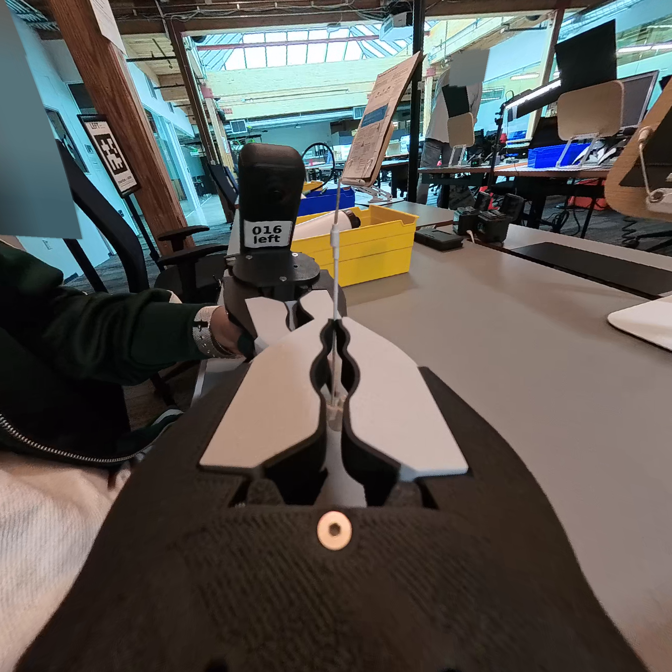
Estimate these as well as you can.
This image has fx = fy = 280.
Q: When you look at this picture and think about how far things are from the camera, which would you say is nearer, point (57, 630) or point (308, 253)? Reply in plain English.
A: Between point (57, 630) and point (308, 253), the one that comes first in depth is point (57, 630).
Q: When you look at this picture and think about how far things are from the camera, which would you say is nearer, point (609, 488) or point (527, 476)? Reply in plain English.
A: Between point (609, 488) and point (527, 476), the one that comes first in depth is point (527, 476).
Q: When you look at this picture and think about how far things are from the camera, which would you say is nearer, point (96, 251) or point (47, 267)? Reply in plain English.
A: Between point (96, 251) and point (47, 267), the one that comes first in depth is point (47, 267).
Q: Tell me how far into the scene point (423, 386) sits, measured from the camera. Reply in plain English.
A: Along the camera's viewing axis, point (423, 386) is 89 millimetres out.
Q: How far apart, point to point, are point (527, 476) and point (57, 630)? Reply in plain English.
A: Taking depth into account, point (527, 476) and point (57, 630) are 89 millimetres apart.
